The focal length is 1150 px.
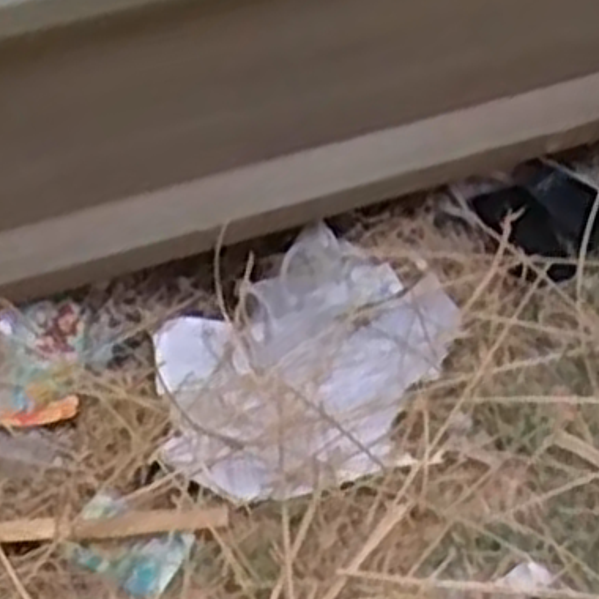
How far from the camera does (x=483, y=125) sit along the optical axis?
1104 millimetres

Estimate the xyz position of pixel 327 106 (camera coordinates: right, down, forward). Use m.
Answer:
(0.028, -0.192, 1.168)

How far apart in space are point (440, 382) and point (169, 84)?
37.0 cm

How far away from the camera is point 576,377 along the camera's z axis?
1.003 metres

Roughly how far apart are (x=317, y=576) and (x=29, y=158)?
459 millimetres

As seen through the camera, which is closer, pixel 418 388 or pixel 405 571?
pixel 405 571

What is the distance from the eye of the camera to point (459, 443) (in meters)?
0.944

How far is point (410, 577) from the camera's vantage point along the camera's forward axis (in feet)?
2.890

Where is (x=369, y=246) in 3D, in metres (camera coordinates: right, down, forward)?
(0.069, -0.051, 1.133)

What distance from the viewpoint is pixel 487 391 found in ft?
3.190

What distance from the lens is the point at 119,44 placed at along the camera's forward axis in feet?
3.444

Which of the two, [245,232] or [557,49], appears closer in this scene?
[245,232]

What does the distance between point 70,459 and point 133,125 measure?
0.312m

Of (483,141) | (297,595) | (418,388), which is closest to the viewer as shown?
(297,595)

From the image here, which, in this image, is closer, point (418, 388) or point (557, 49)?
point (418, 388)

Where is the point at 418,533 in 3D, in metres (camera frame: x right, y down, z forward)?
(0.095, 0.188, 0.911)

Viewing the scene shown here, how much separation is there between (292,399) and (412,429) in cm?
10.4

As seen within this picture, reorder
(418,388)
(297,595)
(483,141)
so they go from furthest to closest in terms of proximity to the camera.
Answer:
1. (483,141)
2. (418,388)
3. (297,595)

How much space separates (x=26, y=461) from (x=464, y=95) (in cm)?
58.7

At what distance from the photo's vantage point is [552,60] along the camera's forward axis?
1.185 meters

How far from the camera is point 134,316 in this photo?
109.8 cm

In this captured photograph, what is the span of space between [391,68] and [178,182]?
0.247 meters

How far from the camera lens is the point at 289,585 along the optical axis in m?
0.878
